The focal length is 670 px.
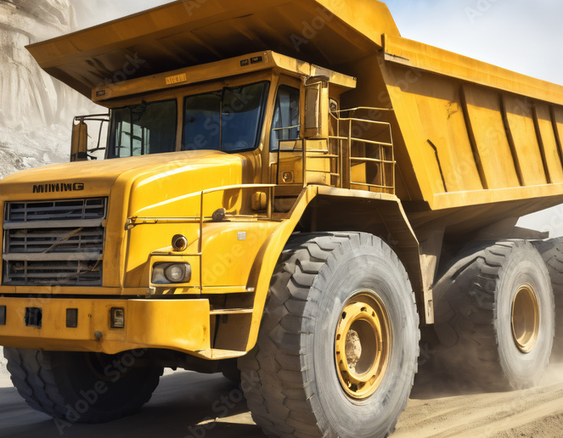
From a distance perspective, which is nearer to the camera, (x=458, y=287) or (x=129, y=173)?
(x=129, y=173)

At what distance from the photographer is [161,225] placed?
4653 mm

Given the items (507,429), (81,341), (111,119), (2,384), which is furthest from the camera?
(2,384)

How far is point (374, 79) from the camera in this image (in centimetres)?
632

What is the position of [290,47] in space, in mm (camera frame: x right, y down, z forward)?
(86, -1569, 6093)

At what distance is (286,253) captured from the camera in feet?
16.7

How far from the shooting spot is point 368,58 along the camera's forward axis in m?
6.28

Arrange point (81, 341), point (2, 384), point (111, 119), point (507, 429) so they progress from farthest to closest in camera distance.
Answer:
point (2, 384) → point (111, 119) → point (507, 429) → point (81, 341)

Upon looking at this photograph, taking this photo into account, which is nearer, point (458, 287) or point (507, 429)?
point (507, 429)

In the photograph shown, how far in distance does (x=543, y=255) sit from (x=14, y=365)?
21.7ft

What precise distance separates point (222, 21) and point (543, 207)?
20.3ft

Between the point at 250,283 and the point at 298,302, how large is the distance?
0.37 meters

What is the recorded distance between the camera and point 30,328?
4.65 meters

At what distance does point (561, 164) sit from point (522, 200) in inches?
55.9

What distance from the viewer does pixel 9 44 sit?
2868 centimetres

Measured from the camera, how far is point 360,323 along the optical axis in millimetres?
5534

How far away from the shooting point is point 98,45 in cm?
641

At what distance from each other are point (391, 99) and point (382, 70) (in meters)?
0.28

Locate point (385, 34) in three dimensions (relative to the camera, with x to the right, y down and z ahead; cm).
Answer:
(98, -174, 625)

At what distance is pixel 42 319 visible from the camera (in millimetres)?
4608

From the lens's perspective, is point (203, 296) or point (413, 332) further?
point (413, 332)

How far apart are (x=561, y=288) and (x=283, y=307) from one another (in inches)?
209

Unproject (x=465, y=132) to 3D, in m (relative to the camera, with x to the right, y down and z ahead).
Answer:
(2.08, -0.97, 7.55)
